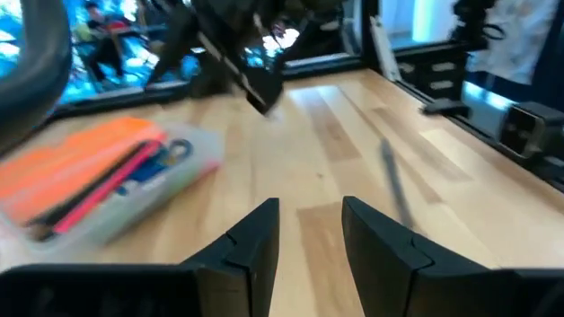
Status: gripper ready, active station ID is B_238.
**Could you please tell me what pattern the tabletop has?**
Wood grain in light and darker strips

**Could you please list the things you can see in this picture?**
I can see a wooden table, a clear container holding colourful items, a thin grey stick-like object, black gripper fingers and some dark equipment.

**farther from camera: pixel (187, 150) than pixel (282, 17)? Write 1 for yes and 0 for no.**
1

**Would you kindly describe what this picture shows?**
A black gripper faces a wooden tabletop with a container of colourful items on the left, a thin grey object on the right and dark equipment around the edges.

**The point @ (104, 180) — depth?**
~327 millimeters.

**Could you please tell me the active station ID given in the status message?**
B_238

